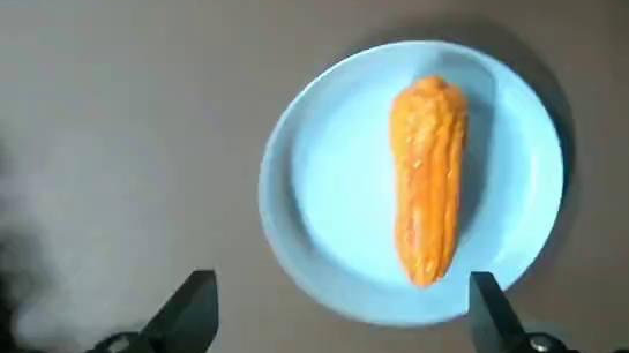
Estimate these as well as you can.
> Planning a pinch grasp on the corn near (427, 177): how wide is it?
Approx. 3.6 centimetres.
